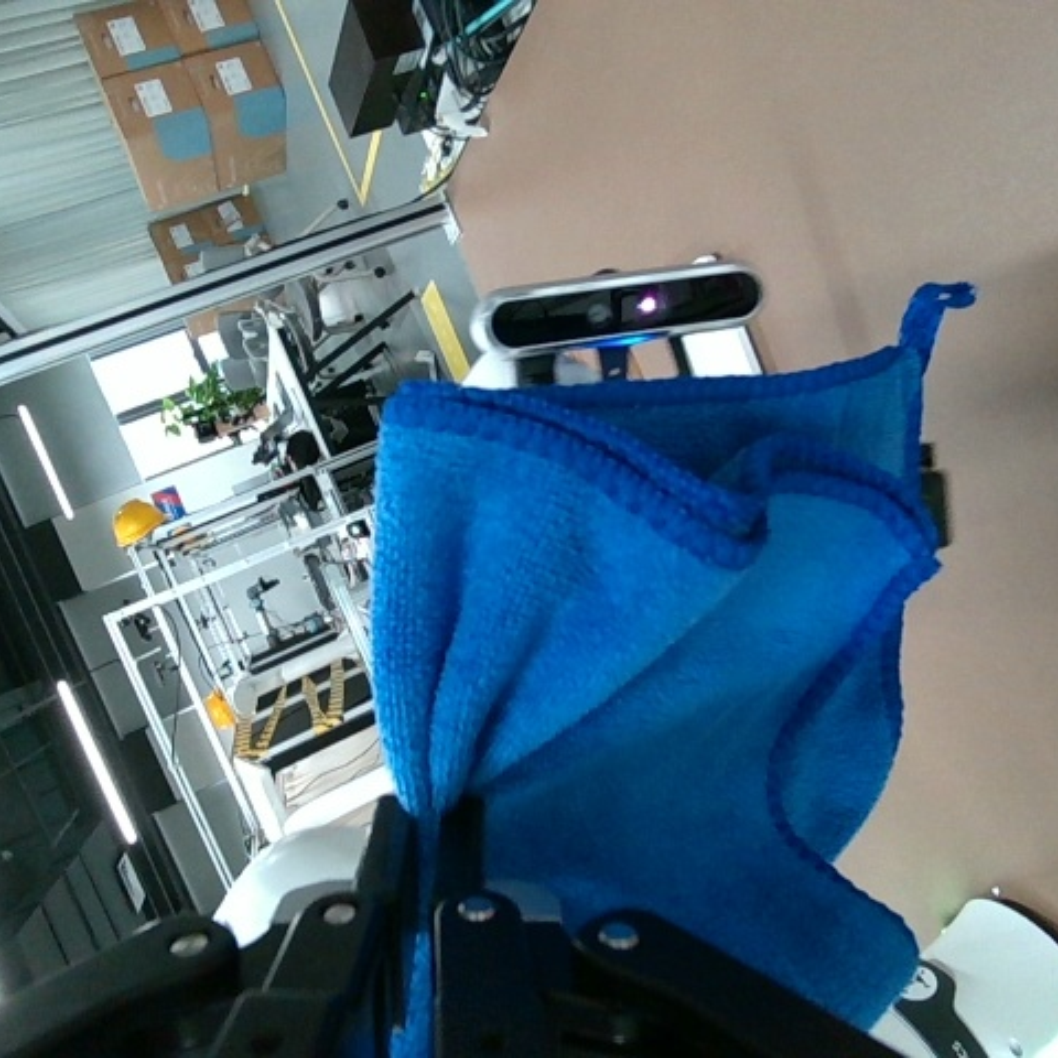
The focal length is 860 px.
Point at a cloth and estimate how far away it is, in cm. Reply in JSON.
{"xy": [657, 642], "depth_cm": 15.0}
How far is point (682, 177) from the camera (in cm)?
75.8
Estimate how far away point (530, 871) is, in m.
0.161
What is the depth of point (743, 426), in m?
0.157
